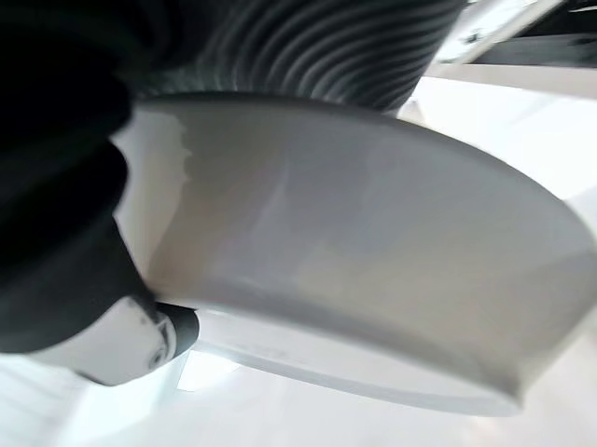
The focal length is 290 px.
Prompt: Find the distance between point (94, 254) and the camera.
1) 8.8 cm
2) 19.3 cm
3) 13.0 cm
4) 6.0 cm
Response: 4) 6.0 cm

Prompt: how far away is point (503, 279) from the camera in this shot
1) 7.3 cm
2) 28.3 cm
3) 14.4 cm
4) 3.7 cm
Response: 1) 7.3 cm

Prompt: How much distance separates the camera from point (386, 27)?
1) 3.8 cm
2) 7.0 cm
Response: 2) 7.0 cm

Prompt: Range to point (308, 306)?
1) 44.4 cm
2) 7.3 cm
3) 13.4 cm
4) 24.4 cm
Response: 2) 7.3 cm

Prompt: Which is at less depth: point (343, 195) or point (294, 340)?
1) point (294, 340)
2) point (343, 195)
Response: 2) point (343, 195)

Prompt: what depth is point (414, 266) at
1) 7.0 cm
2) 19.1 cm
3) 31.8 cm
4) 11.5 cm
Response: 1) 7.0 cm

